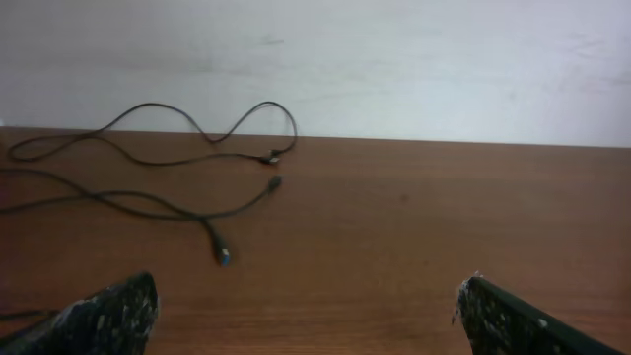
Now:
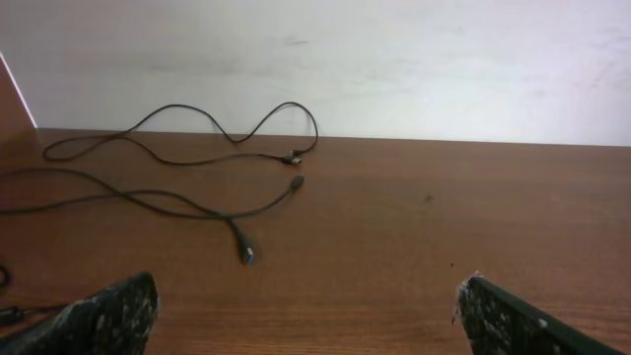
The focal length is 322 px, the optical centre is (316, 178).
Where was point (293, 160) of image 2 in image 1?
[271, 160]
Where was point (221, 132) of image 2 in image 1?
[198, 131]
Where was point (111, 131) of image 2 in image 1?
[83, 130]
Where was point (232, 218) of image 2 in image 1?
[207, 219]
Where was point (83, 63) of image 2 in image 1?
[51, 59]
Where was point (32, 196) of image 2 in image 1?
out of view
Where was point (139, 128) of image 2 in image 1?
[113, 127]
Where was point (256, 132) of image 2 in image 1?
[234, 132]
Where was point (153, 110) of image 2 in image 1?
[127, 109]
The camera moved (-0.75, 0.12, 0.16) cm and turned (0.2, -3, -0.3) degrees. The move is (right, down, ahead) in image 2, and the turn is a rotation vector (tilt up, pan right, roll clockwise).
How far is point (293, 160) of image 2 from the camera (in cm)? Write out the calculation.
Match in image 1: (271, 160)
Lens distortion: small
Without the rotation = (271, 160) rotated by (-0.2, 3, 0.3) degrees = (288, 161)
Shift in x = 288 - 293 = -5 px, too small to triangulate
Depth by eye ≈ 53.0 cm
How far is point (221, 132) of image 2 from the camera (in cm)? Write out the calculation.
Match in image 1: (198, 131)
Lens distortion: small
Without the rotation = (198, 131) rotated by (-0.2, 3, 0.3) degrees = (217, 132)
Shift in x = 217 - 221 = -4 px, too small to triangulate
Depth by eye ≈ 63.1 cm
